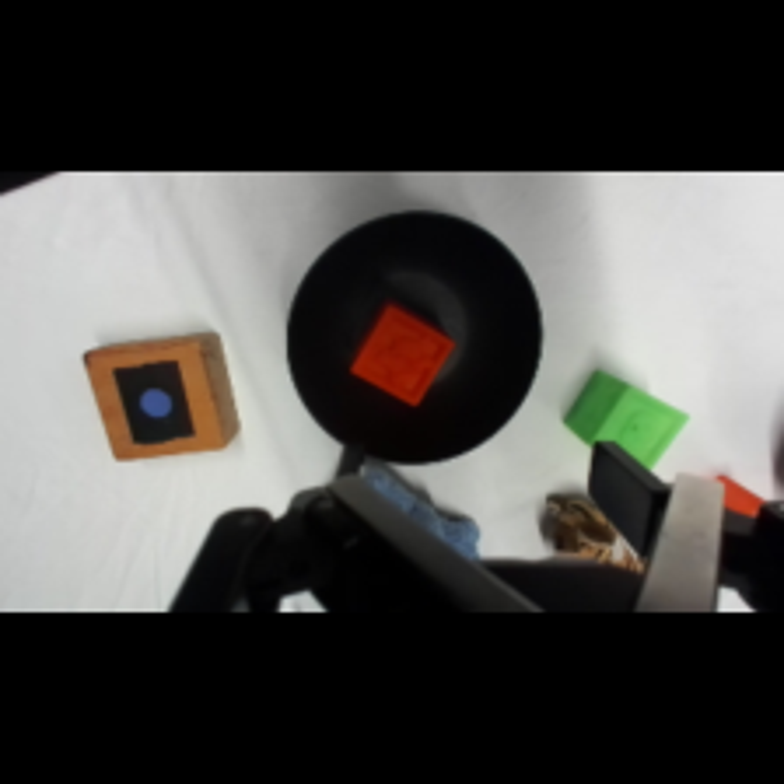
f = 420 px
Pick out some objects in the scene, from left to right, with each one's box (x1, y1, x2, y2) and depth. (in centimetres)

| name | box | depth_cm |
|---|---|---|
| wooden block | [84, 332, 238, 462] | 31.7 |
| black bowl | [287, 214, 542, 466] | 32.5 |
| orange object | [354, 304, 455, 406] | 29.9 |
| blue cloth | [364, 466, 480, 560] | 37.2 |
| brown patterned object | [546, 494, 644, 574] | 35.2 |
| green block | [567, 371, 690, 469] | 32.4 |
| orange object | [718, 476, 766, 518] | 36.1 |

